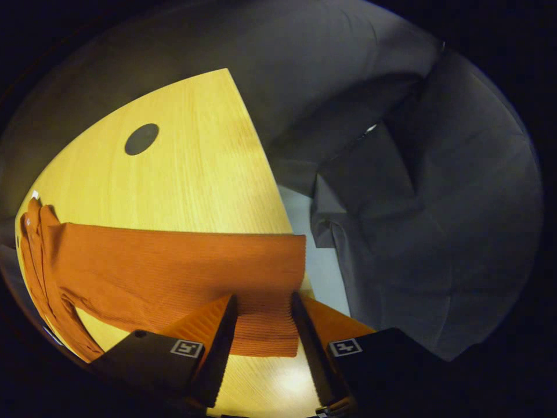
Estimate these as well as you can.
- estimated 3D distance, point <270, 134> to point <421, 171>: 15 inches
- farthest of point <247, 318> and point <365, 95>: point <365, 95>
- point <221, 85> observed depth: 7 inches
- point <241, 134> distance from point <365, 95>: 12 inches
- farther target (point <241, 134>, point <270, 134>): point <270, 134>
